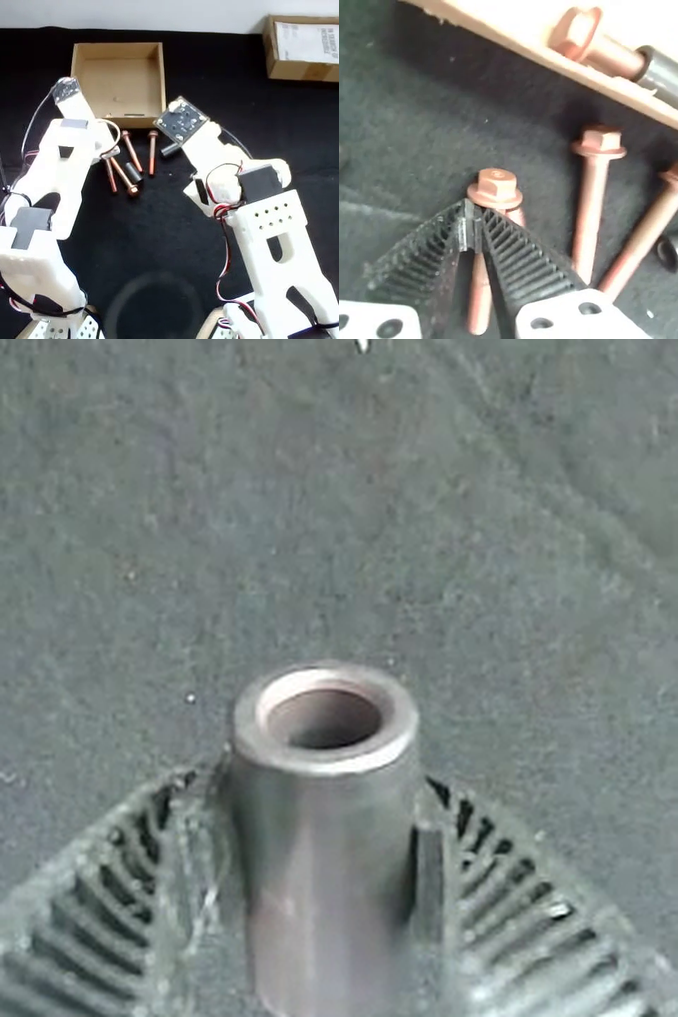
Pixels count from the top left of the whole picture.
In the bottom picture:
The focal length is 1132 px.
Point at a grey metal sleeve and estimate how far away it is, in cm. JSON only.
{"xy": [326, 885], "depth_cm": 11.7}
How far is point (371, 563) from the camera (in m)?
0.25
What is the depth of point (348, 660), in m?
0.25
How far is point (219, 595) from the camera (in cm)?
24.3
